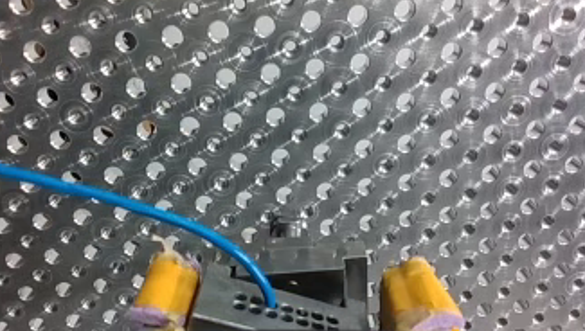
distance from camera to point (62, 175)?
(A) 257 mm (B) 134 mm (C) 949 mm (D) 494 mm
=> (A)
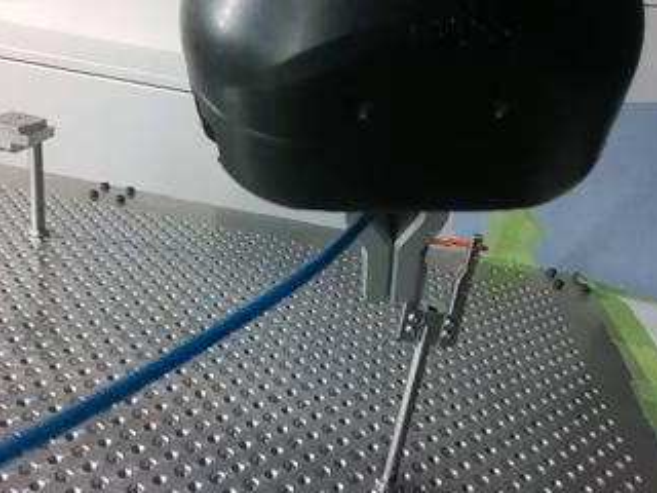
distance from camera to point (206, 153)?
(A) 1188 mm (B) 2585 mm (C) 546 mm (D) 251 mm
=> (A)
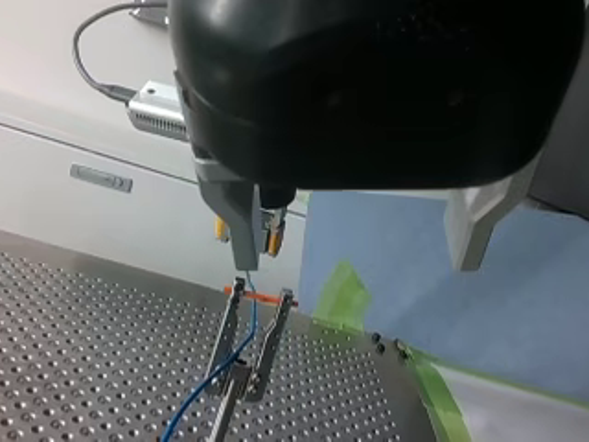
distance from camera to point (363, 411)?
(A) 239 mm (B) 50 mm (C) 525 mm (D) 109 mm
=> (C)
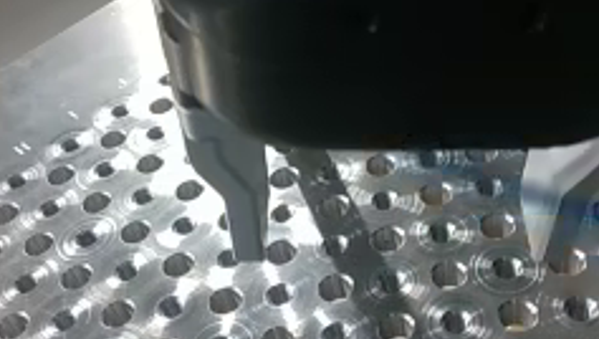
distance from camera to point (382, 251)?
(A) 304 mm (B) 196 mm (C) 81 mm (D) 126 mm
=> (B)
